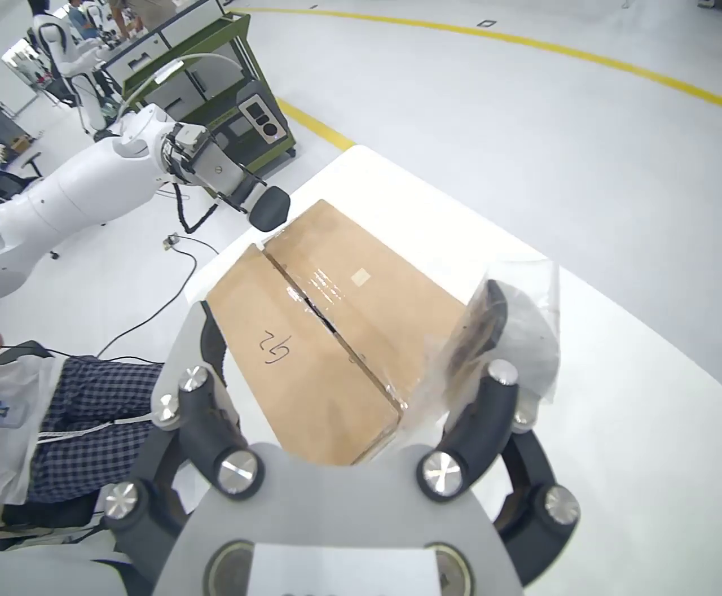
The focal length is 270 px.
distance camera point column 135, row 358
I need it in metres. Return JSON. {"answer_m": 1.348}
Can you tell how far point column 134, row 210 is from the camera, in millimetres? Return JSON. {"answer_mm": 2039}
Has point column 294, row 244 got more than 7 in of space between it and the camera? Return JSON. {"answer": true}
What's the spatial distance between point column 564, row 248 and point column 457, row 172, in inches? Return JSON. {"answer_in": 25.1}
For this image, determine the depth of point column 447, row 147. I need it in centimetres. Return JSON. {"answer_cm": 147.4}
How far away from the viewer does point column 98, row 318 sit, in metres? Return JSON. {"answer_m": 1.583}
